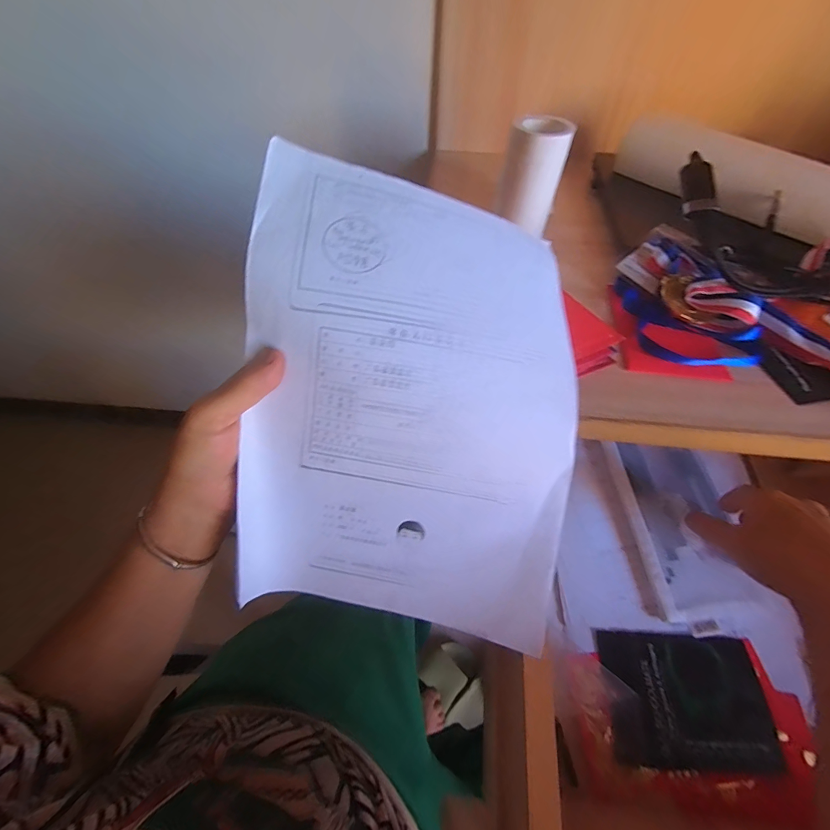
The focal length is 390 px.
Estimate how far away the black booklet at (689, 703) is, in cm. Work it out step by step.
Endpoints: (595, 631), (785, 773)
Physical size ~ 19.2 cm
Size in the image = sqrt((785 - 595)**2 + (773 - 631)**2) = 237 px
Depth = focal length * physical size / size in the image = 390 * 19.2 / 237 = 31.6 cm
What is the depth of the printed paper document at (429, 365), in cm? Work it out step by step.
Endpoints: (275, 137), (536, 656)
Physical size ~ 38.9 cm
Size in the image = sqrt((536 - 275)**2 + (656 - 137)**2) = 581 px
Depth = focal length * physical size / size in the image = 390 * 38.9 / 581 = 26.1 cm
